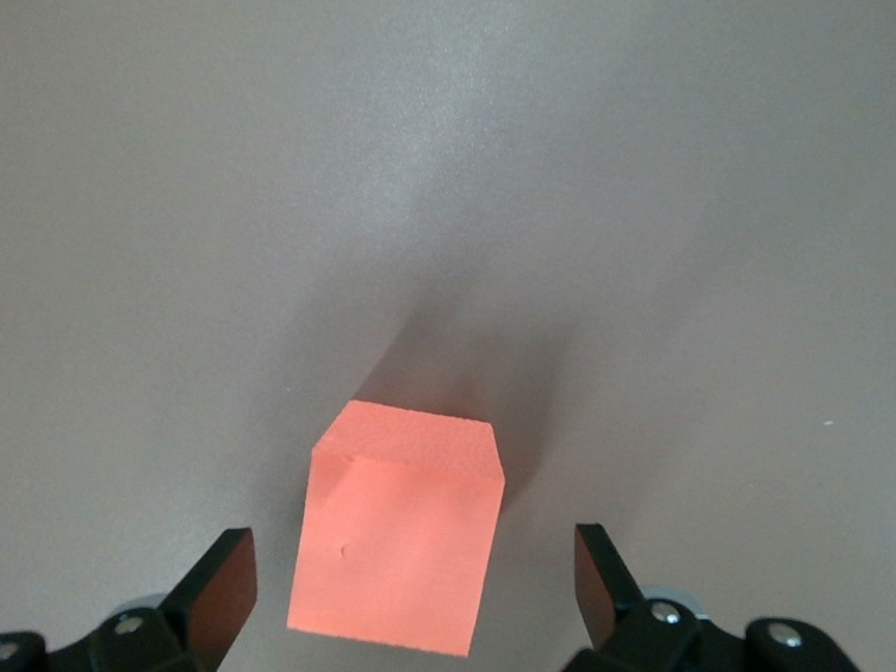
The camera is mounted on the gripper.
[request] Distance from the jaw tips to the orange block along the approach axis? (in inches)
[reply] 0.2
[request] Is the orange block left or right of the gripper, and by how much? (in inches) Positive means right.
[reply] -0.2
